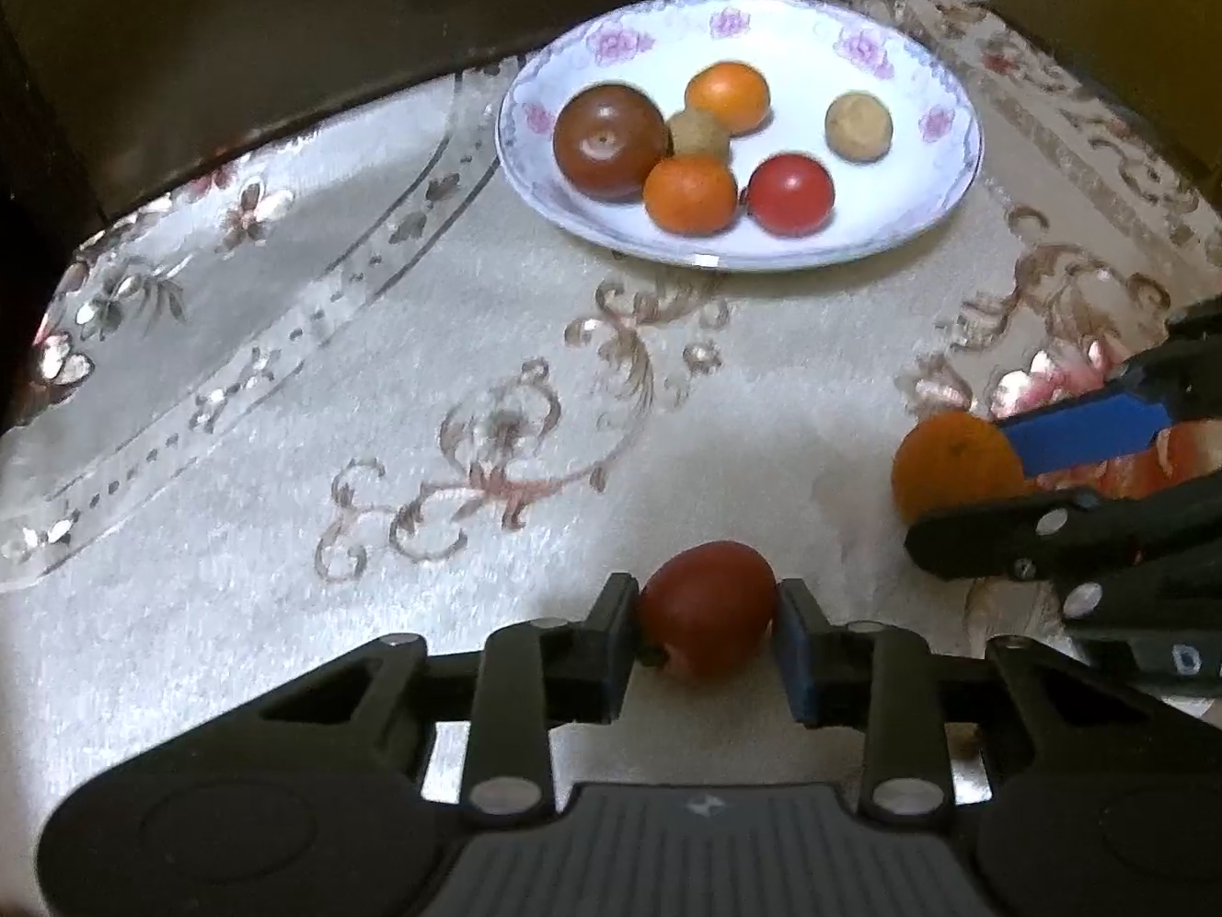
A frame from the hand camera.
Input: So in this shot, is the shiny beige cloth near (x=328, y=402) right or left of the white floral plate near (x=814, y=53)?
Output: left
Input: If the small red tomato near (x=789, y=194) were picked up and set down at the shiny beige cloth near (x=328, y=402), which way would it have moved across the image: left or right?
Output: left
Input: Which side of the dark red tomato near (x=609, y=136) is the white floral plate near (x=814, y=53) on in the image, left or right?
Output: right
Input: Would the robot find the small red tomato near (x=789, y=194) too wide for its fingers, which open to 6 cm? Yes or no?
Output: no
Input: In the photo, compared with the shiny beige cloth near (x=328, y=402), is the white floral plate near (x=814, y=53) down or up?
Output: up
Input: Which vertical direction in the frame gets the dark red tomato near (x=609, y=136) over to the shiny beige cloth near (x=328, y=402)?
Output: down
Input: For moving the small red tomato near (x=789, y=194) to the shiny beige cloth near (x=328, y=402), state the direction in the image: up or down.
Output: down
